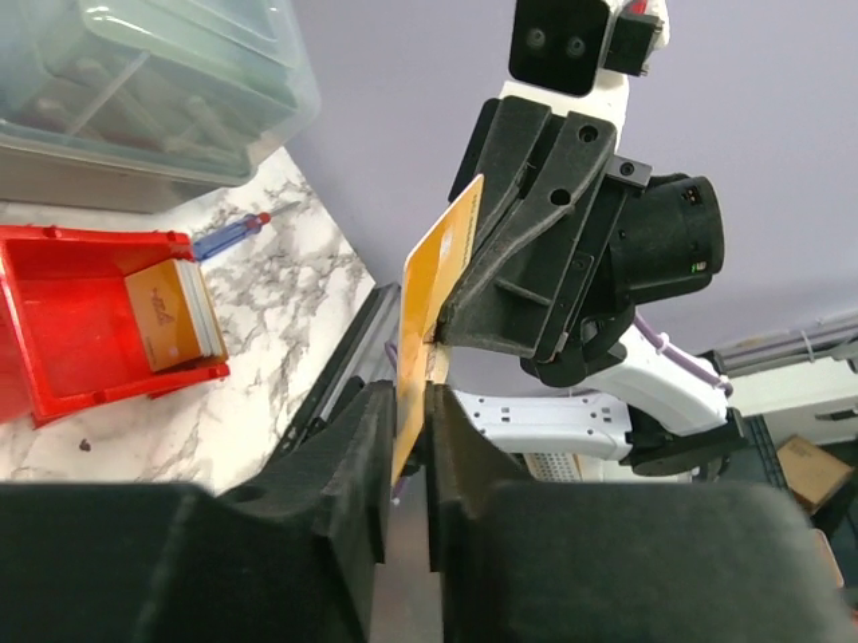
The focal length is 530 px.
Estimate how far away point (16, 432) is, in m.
0.355
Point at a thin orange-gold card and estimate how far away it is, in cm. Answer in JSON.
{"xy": [158, 304], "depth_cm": 44.2}
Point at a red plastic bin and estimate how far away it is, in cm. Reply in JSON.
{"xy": [73, 355], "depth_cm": 39.8}
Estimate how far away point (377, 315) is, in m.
0.778
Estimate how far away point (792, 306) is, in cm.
69.8
